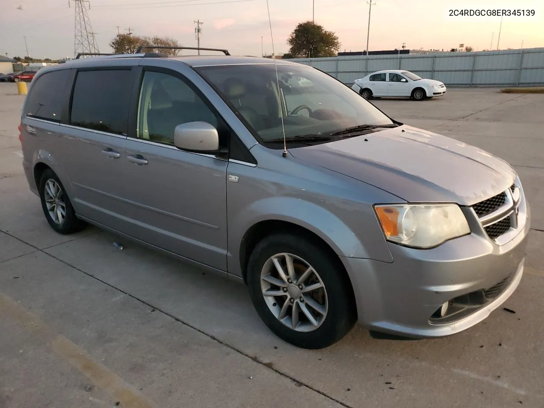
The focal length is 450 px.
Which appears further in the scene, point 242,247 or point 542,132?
point 542,132

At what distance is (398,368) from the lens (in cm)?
263

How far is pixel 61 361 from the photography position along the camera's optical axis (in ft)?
9.09

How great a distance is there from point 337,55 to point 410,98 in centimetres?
4995

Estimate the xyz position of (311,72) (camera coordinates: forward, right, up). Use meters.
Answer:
(4.09, 0.36, 1.21)

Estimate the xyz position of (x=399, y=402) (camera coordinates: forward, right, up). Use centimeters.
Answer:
(236, 68, -105)

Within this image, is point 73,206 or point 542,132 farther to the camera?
point 542,132

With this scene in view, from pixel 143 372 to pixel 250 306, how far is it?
97 centimetres

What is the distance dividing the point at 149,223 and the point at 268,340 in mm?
1391

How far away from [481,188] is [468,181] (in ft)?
0.28

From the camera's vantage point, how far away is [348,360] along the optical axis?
272 cm

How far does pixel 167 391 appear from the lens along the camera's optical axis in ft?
8.19

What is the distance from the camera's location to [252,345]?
289 centimetres

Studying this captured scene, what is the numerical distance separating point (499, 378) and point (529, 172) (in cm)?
545

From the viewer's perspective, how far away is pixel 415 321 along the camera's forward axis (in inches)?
93.4

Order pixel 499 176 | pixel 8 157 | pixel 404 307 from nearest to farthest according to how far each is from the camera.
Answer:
1. pixel 404 307
2. pixel 499 176
3. pixel 8 157

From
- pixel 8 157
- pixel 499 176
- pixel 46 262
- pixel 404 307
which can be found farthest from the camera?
pixel 8 157

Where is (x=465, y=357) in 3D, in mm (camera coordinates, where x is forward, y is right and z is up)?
(2705, 1176, -930)

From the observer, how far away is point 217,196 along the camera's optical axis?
3002 millimetres

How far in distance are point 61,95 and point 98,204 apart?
1276 millimetres

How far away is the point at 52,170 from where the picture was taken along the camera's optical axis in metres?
4.69

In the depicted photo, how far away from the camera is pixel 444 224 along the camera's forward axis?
232 cm
